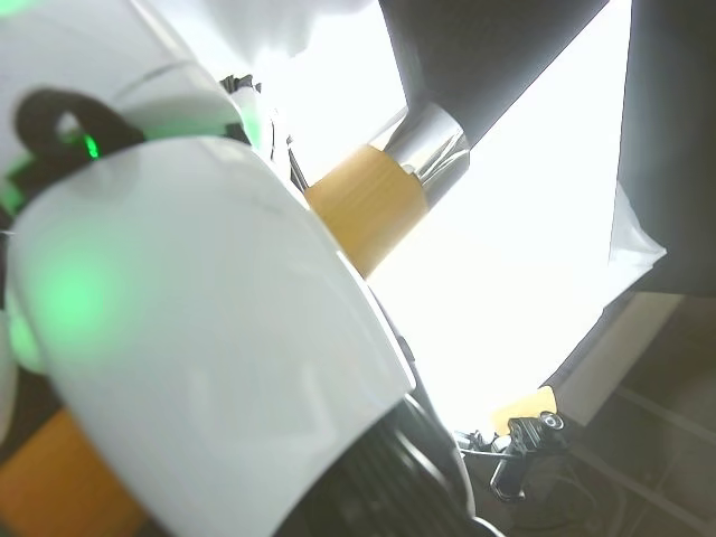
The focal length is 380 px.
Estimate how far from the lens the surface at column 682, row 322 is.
184.0 cm
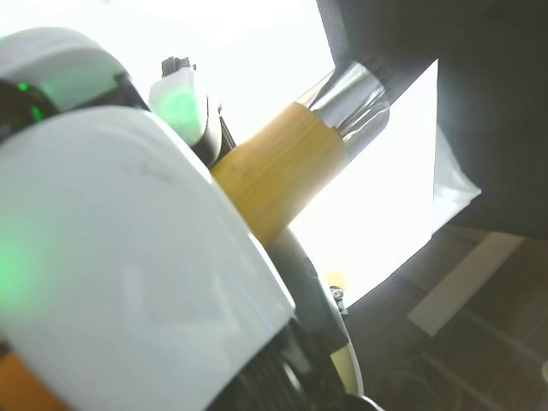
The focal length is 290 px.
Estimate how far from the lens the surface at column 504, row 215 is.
67.8 cm
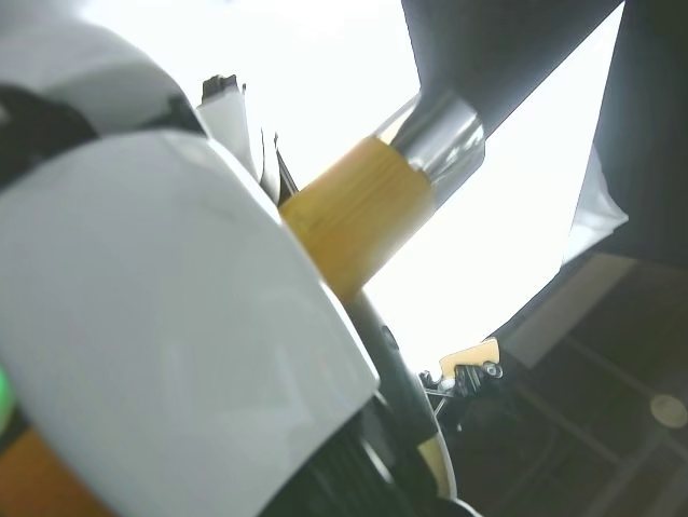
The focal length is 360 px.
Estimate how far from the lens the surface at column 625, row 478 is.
154.6 cm
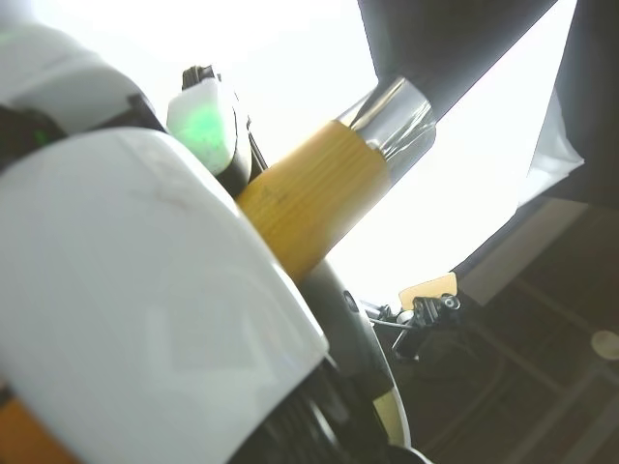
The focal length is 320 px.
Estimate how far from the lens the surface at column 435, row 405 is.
195.1 cm
